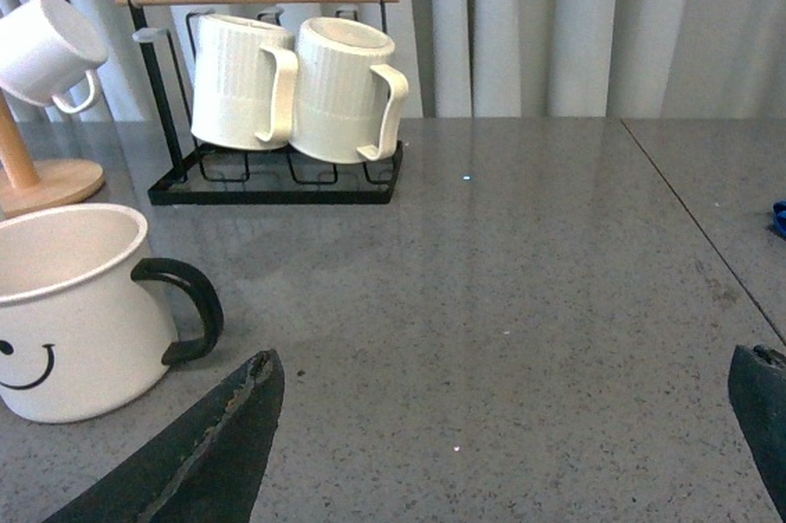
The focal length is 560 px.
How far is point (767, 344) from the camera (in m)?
0.332
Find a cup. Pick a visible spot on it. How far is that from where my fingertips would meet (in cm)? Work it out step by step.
Where the fingertips would meet: at (488, 361), depth ≈ 10.0 cm
Cup: at (88, 328), depth ≈ 26.4 cm
Forward = object depth - fingertip depth = 26.4 - 10.0 = 16.4 cm
Right of the fingertips ≈ -18.0 cm
Down from the fingertips ≈ 2.2 cm
Straight-line distance = √(forward² + right² + down²) = √(16.4² + (-18.0)² + 2.2²) = 24.4 cm
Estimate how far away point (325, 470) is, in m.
0.261
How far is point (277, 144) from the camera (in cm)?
46.0
